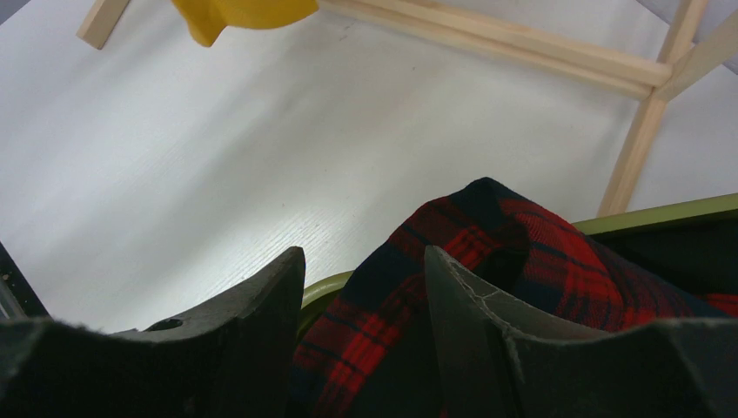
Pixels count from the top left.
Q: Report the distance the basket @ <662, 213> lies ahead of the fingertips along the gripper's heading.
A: 48mm forward.
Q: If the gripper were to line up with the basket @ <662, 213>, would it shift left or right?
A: Right for the basket @ <662, 213>.
